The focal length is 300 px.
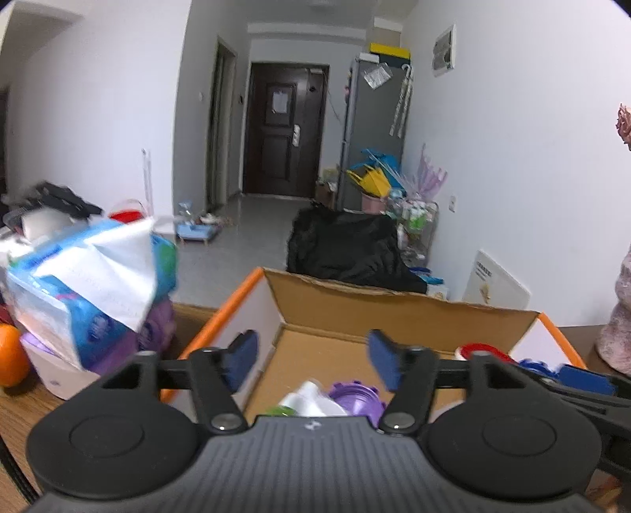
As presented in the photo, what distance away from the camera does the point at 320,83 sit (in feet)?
12.51

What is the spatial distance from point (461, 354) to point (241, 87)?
14.450ft

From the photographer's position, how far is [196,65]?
6.996 feet

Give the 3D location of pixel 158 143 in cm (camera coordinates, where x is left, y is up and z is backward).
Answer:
(130.1, 100.6, -208.5)

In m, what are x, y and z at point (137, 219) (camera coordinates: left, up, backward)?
(1.523, 0.377, -2.200)

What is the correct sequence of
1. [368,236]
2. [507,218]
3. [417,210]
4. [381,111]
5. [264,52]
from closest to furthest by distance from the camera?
[507,218], [368,236], [417,210], [381,111], [264,52]

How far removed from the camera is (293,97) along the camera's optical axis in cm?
390.2

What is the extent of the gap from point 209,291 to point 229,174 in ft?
8.15

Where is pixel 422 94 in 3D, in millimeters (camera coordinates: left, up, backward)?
(-886, 1368, -2000)

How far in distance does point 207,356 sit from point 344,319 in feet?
0.76

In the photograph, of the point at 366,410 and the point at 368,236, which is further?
the point at 368,236

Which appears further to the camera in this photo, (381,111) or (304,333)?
(381,111)

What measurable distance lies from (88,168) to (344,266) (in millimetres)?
2587

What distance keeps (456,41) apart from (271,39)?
3281 mm

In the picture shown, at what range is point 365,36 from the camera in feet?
10.68

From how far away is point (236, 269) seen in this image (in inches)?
83.46

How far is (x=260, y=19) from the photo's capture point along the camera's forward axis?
3.06 m

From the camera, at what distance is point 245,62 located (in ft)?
11.46

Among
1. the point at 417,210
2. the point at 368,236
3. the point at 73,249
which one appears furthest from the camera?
the point at 417,210

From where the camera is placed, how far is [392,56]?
227.2 cm

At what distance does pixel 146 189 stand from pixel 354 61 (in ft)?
7.25

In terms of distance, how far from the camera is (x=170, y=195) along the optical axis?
2284 mm

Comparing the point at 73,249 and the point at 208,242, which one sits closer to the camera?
the point at 73,249
